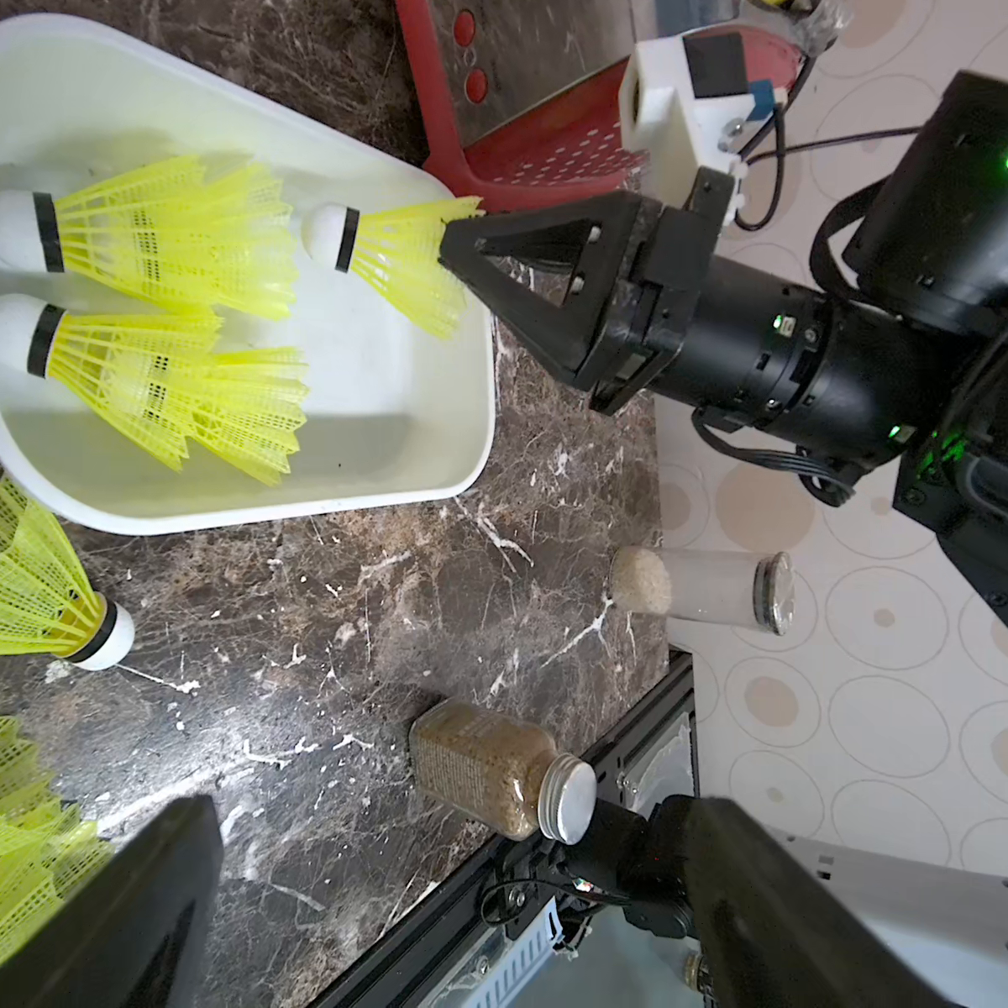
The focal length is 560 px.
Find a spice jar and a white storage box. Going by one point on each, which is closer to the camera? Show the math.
Spice jar: pixel (489, 761), depth ≈ 33.0 cm
White storage box: pixel (69, 102), depth ≈ 20.4 cm
Depths: 20.4 < 33.0
Answer: white storage box
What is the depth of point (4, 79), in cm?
17.7
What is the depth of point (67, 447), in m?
0.234
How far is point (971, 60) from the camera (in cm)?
49.7
